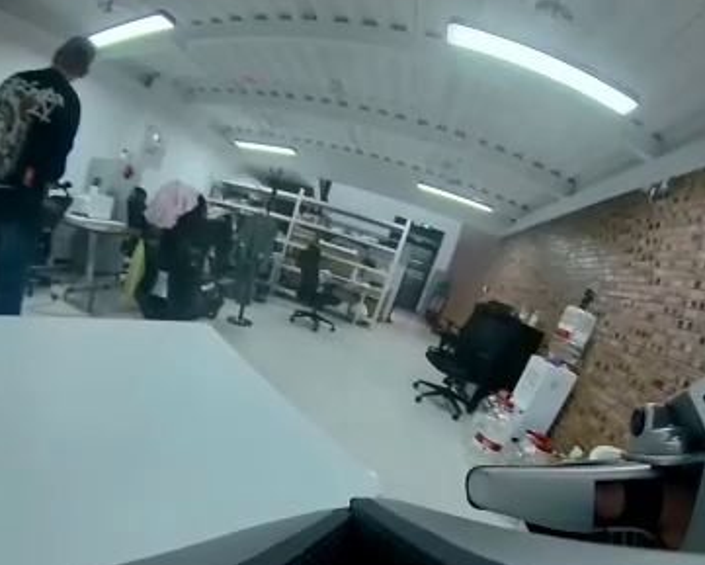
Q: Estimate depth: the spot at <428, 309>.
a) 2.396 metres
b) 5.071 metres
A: b)
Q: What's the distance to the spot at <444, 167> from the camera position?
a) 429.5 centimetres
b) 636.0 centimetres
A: a)
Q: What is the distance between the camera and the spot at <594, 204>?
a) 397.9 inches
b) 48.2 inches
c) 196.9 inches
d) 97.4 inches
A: d)
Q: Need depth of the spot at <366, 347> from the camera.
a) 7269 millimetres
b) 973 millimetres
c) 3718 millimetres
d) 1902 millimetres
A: c)
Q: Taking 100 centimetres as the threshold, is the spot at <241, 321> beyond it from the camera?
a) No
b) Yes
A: b)
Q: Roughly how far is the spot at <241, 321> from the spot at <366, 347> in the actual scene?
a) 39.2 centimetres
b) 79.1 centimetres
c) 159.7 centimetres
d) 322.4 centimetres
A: c)
